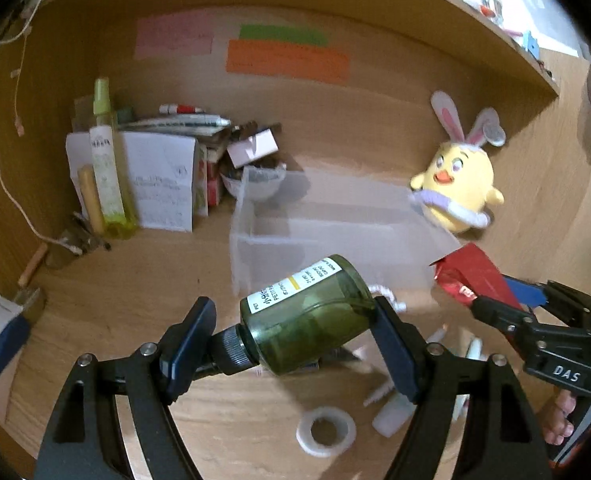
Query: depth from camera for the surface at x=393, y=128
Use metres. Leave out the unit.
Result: 0.413
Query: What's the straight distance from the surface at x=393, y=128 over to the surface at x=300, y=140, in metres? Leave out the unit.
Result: 0.188
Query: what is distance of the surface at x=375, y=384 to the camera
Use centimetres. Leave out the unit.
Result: 17.8
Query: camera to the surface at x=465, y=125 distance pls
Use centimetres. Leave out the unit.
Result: 40.2
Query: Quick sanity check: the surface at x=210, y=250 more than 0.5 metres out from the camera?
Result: No
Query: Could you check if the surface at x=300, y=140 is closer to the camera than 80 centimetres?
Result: Yes
